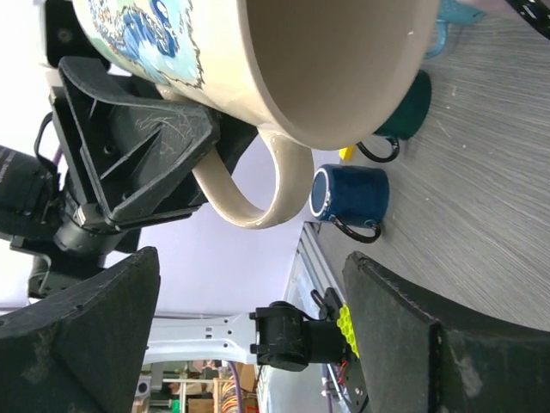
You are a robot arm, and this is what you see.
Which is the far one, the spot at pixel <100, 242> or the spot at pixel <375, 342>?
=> The spot at pixel <100, 242>, by depth.
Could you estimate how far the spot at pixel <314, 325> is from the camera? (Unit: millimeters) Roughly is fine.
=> Somewhere near 559 mm.
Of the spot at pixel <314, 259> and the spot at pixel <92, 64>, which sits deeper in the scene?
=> The spot at pixel <314, 259>, by depth.
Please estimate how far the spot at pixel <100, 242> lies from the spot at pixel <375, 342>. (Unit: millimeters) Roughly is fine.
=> Just about 228 mm.
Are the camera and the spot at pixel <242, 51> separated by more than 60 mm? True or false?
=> True.
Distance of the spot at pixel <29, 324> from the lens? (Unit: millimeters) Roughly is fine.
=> Around 69 mm.
